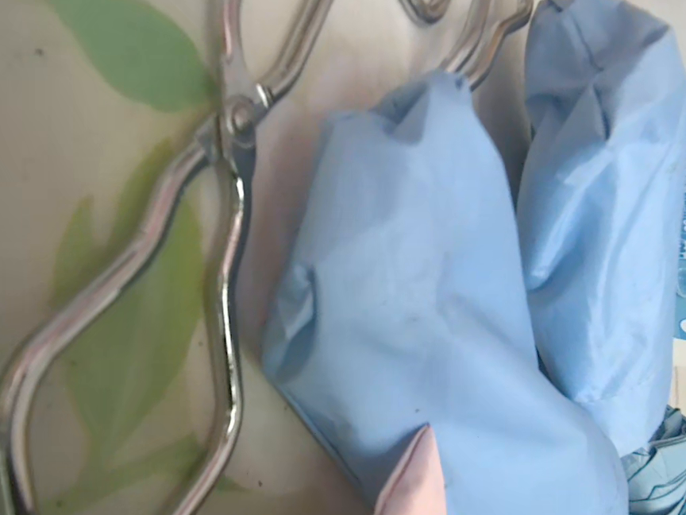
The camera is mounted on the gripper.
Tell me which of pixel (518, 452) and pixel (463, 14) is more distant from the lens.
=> pixel (463, 14)
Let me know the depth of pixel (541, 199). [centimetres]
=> 14.9
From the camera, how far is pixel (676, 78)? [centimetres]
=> 13.4
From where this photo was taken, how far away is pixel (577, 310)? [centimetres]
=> 17.3
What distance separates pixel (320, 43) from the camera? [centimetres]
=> 11.9
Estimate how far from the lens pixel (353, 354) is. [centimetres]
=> 9.2
